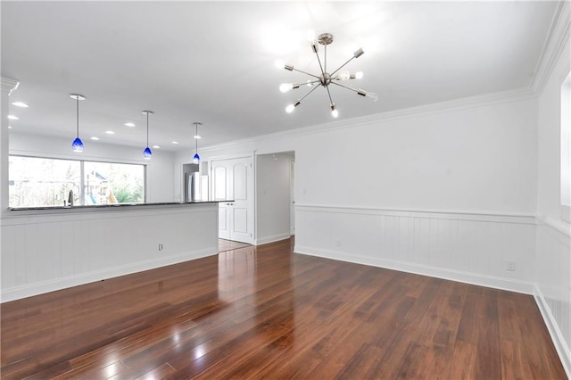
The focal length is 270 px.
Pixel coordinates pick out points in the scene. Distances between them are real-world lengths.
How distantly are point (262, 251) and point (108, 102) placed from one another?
3795 millimetres

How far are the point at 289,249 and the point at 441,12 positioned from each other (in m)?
4.82

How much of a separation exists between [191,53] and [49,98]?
274 cm

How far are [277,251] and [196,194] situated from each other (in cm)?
386

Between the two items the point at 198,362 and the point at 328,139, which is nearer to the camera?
the point at 198,362

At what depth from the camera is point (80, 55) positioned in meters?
2.55

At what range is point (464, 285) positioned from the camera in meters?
3.63

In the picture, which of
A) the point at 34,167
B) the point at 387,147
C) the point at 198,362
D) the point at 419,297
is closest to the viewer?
the point at 198,362

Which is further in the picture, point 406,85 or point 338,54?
point 406,85

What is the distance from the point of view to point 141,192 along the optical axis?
819 cm

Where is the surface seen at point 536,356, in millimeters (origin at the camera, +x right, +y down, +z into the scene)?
(1984, 1315, 2105)

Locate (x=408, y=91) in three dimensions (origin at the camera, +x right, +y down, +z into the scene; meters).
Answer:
(1.58, -1.27, 3.44)

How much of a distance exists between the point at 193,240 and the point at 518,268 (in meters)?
4.99

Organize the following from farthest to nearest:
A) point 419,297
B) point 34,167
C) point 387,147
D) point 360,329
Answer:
point 34,167
point 387,147
point 419,297
point 360,329

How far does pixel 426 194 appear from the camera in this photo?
4082 mm

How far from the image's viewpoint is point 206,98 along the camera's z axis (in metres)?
3.74

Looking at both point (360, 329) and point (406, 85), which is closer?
point (360, 329)

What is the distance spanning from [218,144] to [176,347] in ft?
19.0

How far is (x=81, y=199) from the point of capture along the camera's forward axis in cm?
681

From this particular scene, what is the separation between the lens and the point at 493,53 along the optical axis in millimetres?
2500

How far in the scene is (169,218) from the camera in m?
4.68

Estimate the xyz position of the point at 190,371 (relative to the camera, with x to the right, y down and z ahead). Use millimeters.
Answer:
(-677, 1293, 1897)

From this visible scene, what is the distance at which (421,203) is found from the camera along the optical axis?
413 cm
